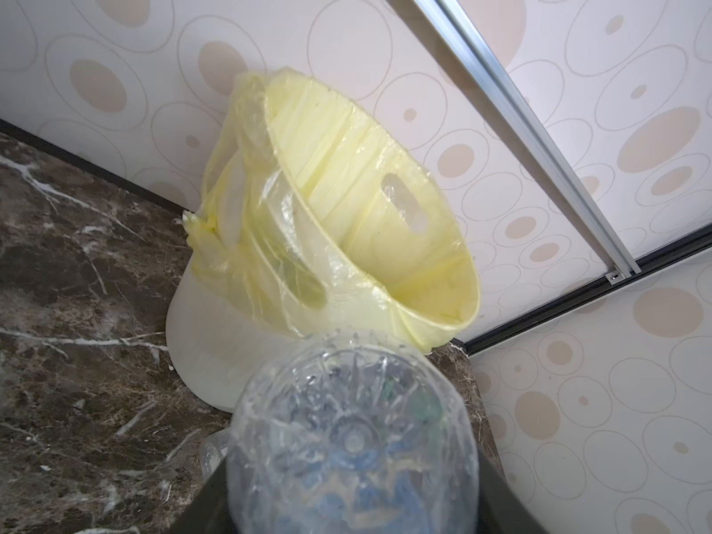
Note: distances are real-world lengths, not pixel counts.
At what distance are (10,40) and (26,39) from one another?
0.016m

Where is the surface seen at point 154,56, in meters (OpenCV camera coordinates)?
(-0.241, -0.235, 0.353)

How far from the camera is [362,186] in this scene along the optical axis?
410 millimetres

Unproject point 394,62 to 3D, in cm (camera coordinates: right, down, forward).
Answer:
(4.9, -24.2, 37.8)

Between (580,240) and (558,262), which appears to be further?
(558,262)

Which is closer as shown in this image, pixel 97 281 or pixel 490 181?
pixel 97 281

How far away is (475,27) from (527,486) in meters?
0.878

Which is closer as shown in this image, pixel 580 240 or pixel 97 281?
pixel 97 281

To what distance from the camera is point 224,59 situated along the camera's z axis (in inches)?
14.25

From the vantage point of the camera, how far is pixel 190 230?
23.2 cm

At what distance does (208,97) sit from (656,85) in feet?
1.994

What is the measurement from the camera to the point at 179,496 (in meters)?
0.299

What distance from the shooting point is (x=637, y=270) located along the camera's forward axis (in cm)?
67.5

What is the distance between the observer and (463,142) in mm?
464

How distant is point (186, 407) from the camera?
1.123 feet

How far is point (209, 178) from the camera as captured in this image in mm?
249

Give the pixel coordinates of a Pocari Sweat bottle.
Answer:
(352, 434)

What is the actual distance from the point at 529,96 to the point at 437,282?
0.285 meters
